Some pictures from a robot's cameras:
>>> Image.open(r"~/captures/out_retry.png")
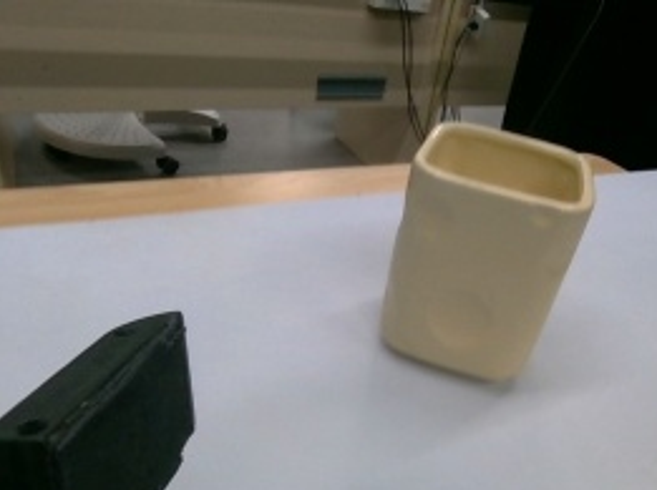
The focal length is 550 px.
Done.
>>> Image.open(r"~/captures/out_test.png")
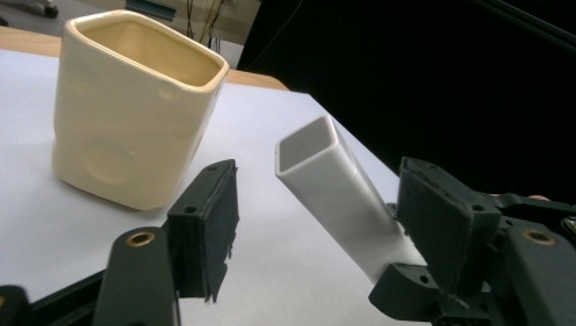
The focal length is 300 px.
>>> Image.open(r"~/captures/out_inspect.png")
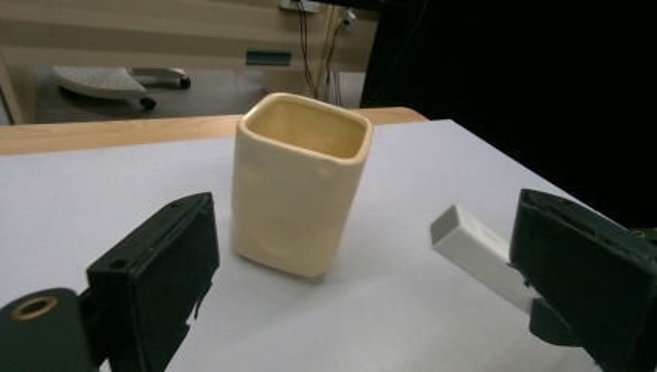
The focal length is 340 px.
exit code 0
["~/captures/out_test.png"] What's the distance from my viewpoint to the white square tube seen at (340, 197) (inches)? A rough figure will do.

4 inches.

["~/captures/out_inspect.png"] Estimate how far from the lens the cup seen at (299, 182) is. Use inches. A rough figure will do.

About 8 inches from the camera.

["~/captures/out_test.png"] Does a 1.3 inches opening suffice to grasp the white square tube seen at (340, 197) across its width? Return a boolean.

true

